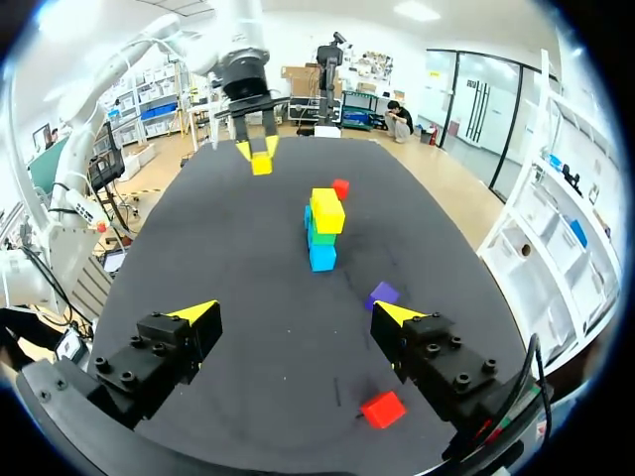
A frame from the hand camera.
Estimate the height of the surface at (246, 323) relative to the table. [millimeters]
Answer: Approx. 0mm
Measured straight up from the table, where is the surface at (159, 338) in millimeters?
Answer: Approx. 168mm
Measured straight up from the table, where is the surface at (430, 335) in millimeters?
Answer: Approx. 173mm
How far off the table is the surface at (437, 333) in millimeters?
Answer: Approx. 173mm
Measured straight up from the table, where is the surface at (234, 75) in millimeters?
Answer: Approx. 244mm
